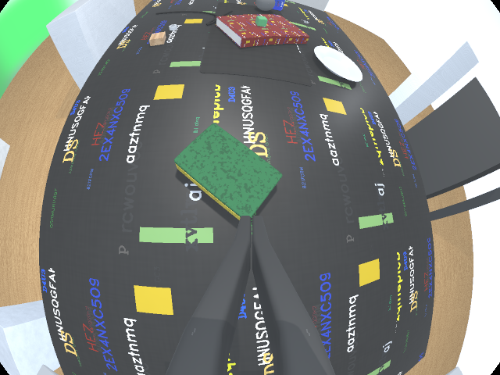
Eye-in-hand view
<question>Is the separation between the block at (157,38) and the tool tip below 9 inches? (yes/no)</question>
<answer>No</answer>
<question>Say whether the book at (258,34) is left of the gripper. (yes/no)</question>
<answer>No</answer>
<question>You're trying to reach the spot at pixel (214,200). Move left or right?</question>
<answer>Left</answer>
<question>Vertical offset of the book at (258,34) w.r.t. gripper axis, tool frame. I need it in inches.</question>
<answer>11.3 inches up</answer>
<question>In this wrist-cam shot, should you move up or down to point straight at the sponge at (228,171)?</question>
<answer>Up</answer>
